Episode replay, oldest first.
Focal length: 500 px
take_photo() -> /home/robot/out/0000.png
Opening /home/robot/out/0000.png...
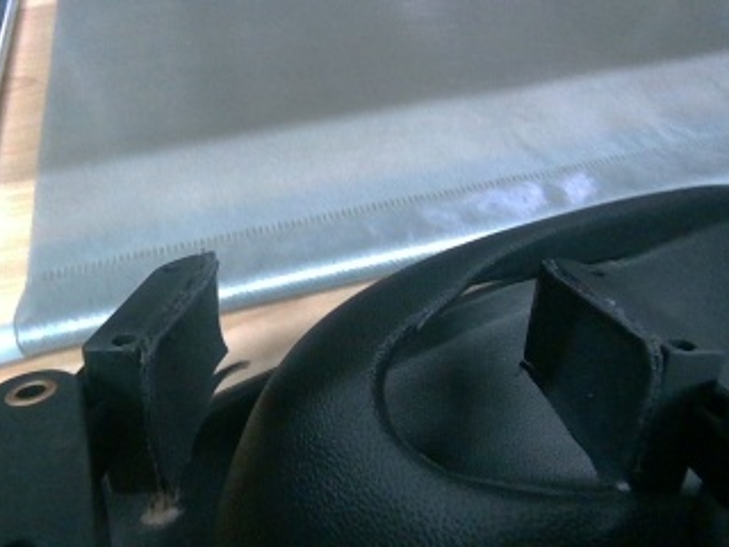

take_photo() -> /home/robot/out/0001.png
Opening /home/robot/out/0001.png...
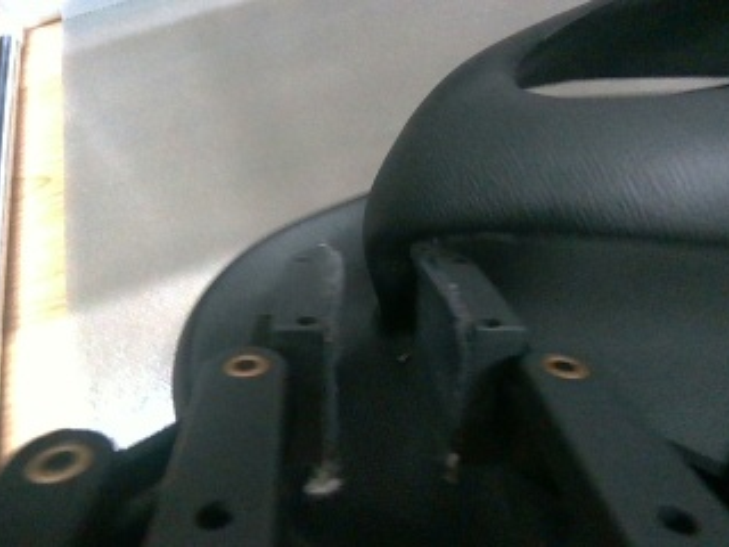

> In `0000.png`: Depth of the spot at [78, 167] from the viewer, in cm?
18.3 centimetres
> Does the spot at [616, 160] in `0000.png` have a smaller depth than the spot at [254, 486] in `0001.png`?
No
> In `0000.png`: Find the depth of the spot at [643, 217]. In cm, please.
17.1 centimetres
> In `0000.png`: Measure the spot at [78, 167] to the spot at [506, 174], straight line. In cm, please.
16.4 centimetres
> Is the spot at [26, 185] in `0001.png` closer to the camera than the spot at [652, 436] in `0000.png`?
No
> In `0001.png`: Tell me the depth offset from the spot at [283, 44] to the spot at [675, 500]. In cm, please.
-15.6 centimetres
